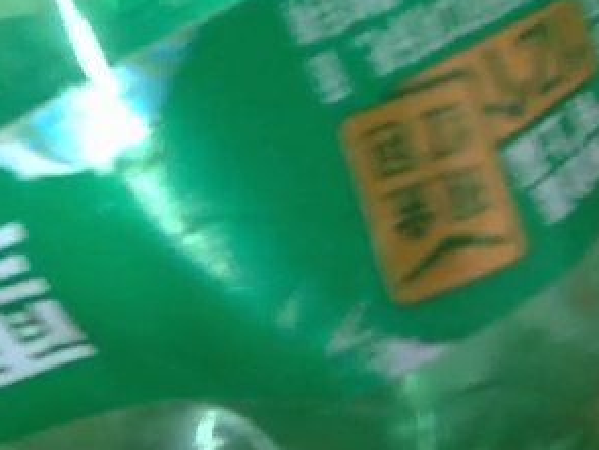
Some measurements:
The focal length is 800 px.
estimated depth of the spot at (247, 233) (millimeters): 52
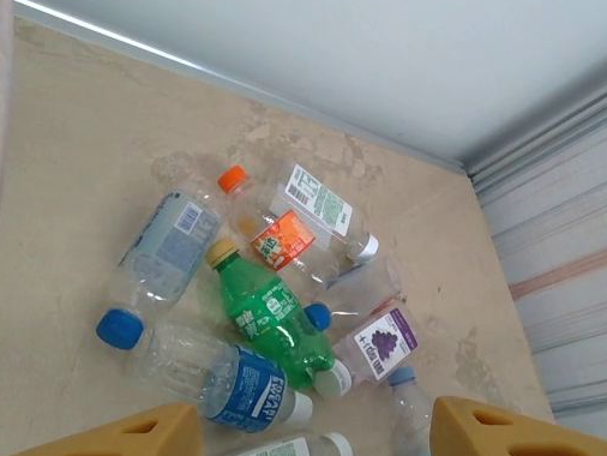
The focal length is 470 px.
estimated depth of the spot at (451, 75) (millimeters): 799
